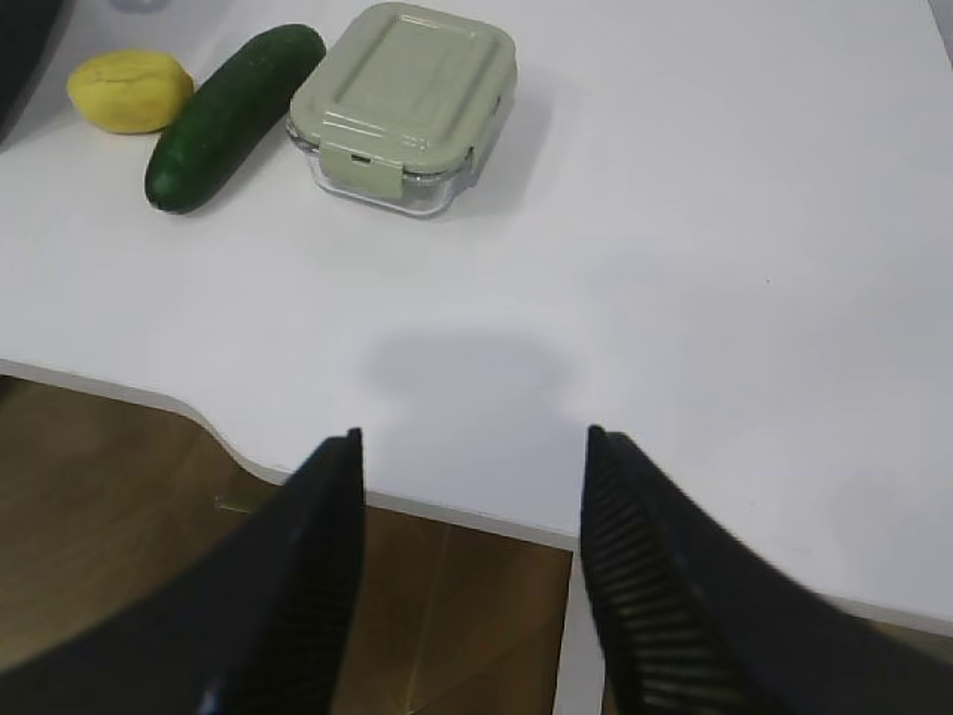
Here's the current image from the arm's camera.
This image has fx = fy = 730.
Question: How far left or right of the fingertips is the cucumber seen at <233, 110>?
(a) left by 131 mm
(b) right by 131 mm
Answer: a

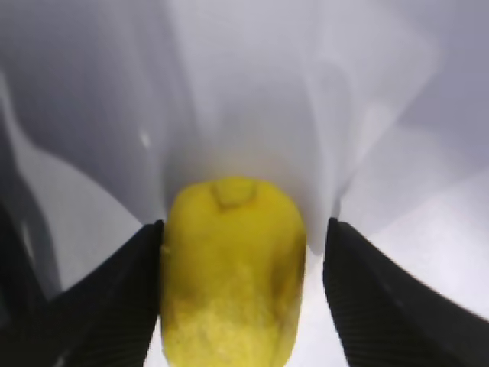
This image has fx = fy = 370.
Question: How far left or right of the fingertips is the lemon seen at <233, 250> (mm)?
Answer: left by 3 mm

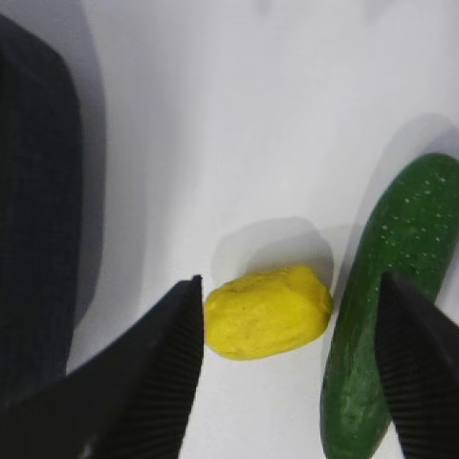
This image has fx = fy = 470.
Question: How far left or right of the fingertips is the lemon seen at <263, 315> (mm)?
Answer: left by 11 mm

